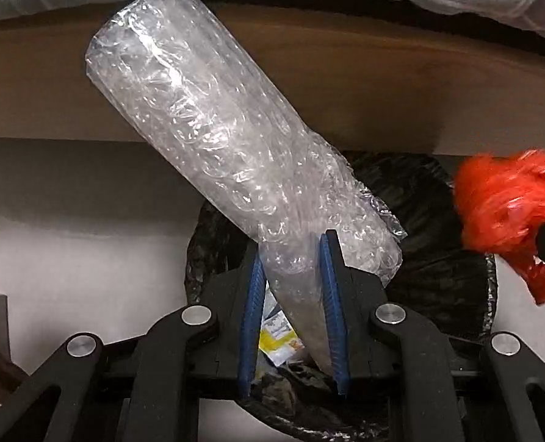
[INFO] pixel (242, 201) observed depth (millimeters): 101
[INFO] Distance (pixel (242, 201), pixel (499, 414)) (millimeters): 80
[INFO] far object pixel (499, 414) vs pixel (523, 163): pixel (523, 163)
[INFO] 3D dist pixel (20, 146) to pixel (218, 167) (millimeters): 626
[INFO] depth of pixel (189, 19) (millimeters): 97
